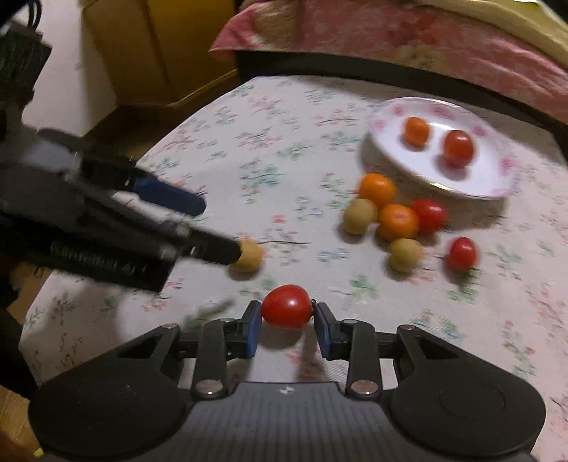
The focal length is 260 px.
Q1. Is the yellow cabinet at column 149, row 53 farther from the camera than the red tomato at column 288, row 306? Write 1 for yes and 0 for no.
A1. 1

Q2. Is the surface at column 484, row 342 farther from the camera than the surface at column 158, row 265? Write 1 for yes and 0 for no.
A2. 1

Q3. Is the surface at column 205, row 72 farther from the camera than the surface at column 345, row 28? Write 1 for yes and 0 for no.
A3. 1

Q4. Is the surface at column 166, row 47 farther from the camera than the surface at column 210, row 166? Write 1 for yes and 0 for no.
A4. 1

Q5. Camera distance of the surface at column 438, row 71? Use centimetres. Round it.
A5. 29

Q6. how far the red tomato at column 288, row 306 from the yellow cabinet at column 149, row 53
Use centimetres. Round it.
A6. 89

